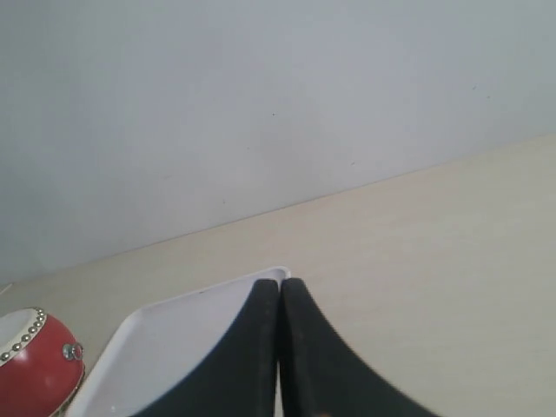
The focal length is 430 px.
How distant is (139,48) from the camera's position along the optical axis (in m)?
0.648

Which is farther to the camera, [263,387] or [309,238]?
[309,238]

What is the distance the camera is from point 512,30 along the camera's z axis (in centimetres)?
54.9

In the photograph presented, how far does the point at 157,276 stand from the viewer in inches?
27.58

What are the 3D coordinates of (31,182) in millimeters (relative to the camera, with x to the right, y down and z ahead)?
(-457, -18, 808)

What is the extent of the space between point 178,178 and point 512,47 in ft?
1.755

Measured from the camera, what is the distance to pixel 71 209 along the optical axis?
82.2cm

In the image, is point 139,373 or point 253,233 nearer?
point 139,373

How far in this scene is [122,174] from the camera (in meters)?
0.761

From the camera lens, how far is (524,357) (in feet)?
1.043

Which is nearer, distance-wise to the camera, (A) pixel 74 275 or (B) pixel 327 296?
(B) pixel 327 296

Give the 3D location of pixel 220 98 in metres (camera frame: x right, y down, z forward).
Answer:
(-0.087, -0.144, 0.661)

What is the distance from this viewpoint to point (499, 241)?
0.440 metres

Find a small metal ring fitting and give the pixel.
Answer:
(69,351)

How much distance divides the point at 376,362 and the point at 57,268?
765mm

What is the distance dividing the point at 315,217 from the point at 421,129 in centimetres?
20.2

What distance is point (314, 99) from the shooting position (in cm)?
63.6

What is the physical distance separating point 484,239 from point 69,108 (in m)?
0.650
